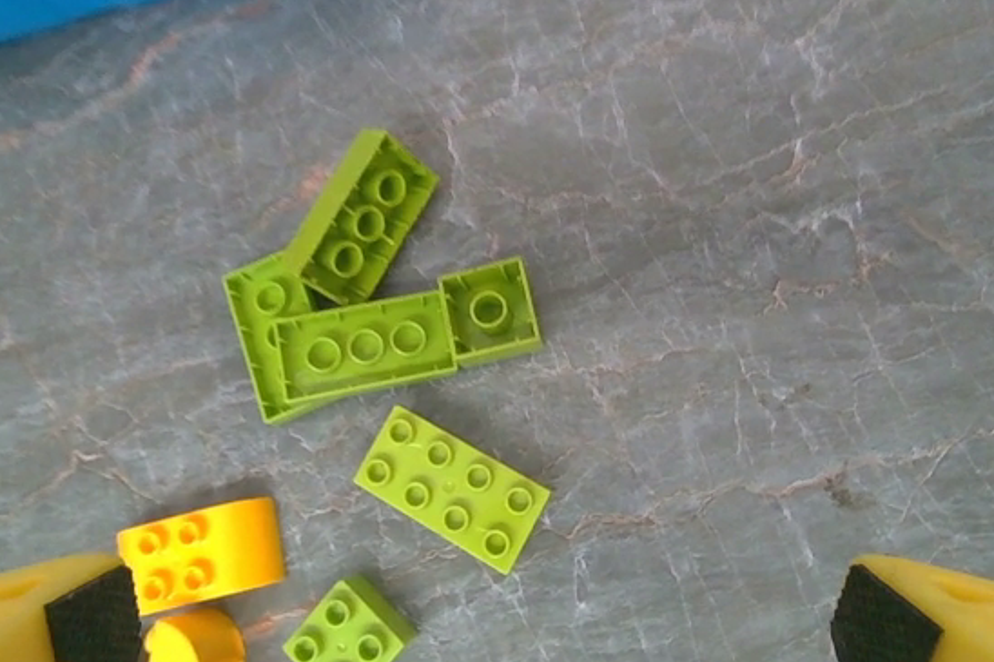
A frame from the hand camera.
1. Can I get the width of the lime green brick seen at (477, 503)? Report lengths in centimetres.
3.1 cm
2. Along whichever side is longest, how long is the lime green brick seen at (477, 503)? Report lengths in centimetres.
6.3 cm
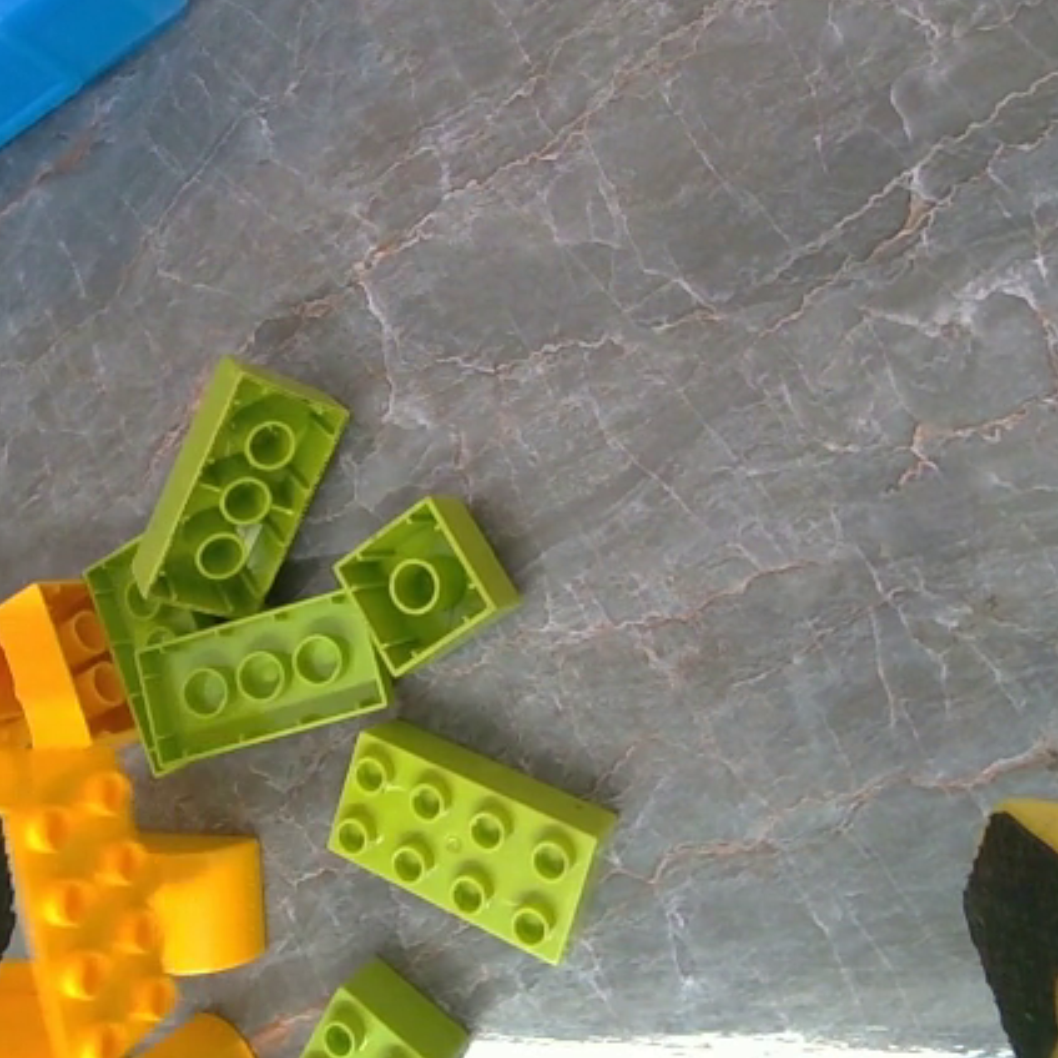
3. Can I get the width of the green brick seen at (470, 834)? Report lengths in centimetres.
3.5 cm
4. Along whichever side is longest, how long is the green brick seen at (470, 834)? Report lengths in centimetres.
6.2 cm
